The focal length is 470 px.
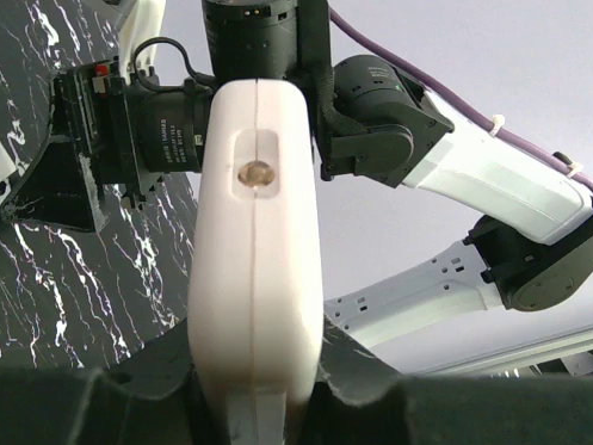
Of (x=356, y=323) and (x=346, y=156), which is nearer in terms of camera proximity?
(x=346, y=156)

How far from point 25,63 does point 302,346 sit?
46.0 cm

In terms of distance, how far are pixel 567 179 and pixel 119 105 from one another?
13.64 inches

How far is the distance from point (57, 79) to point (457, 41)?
67.2 centimetres

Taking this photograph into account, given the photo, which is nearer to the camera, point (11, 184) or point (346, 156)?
point (346, 156)

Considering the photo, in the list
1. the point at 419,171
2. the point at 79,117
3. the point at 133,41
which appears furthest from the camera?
the point at 419,171

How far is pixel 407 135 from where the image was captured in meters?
0.294

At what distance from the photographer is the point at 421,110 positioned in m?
0.303

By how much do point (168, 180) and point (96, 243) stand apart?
0.261 meters

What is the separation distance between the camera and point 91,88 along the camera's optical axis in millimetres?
272

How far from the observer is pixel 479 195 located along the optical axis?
0.365 m

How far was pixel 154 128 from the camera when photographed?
29.8cm

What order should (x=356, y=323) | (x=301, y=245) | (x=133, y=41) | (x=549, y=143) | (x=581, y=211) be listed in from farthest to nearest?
(x=549, y=143) → (x=356, y=323) → (x=581, y=211) → (x=133, y=41) → (x=301, y=245)

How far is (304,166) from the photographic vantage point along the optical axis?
0.233 feet

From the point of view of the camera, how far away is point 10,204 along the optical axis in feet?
0.991

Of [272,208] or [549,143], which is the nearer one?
[272,208]

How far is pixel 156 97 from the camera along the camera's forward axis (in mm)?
300

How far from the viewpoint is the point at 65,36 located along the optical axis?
1.642ft

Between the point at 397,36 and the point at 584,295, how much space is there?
0.543 meters

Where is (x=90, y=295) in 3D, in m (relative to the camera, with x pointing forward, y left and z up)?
(0.386, 0.177, -0.062)

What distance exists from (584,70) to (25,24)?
0.785 m

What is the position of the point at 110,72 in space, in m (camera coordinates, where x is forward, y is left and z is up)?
(0.282, 0.115, 0.093)

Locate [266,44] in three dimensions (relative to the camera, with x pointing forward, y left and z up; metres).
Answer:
(0.257, 0.017, 0.098)
